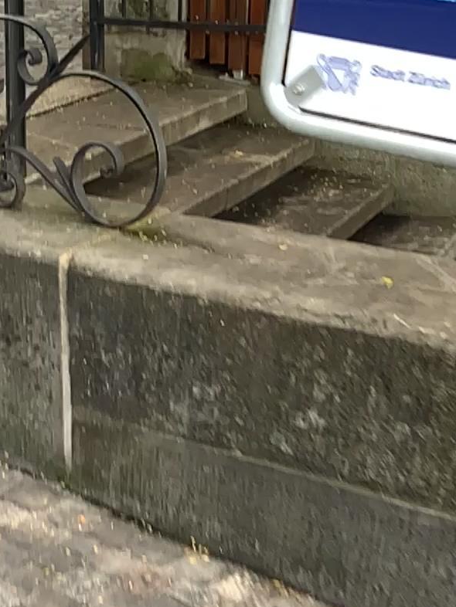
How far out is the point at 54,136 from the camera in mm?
4511

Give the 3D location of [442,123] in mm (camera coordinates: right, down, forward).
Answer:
(258, -215, 1532)

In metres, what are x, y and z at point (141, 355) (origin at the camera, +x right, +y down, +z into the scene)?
(-0.18, 0.11, 2.51)

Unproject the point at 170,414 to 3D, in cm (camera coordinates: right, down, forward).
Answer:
(-12, 23, 251)

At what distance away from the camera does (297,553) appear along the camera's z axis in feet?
7.99

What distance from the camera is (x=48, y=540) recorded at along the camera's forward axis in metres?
2.54

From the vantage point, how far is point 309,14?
5.18ft

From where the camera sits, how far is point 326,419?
2.33m

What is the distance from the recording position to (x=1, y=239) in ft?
8.67

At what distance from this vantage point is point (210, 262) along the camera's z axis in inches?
99.0

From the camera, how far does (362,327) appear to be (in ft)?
7.41

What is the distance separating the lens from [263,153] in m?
4.89
